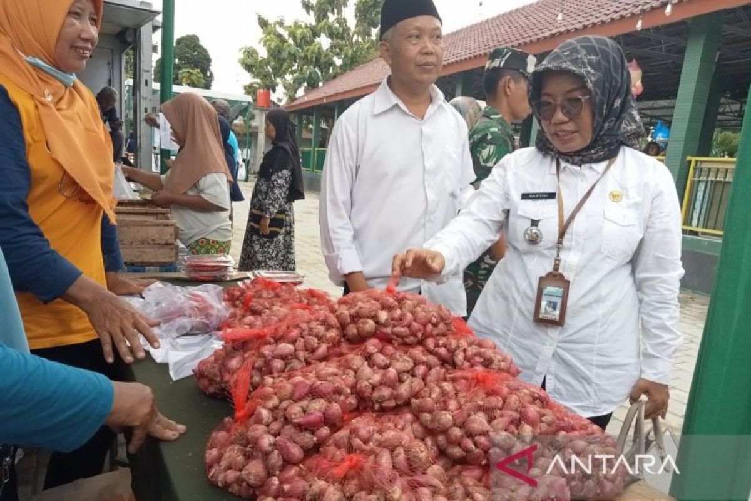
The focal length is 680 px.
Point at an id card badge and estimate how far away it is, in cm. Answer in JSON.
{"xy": [552, 299], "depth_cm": 155.1}
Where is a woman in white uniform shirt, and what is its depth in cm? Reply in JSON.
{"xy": [592, 244], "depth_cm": 154.5}
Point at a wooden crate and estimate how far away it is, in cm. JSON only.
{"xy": [146, 233], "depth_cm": 258.6}
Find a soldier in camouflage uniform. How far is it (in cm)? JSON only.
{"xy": [495, 142], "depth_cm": 229.5}
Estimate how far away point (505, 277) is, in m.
1.671
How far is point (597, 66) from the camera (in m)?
1.541
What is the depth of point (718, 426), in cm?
111.4
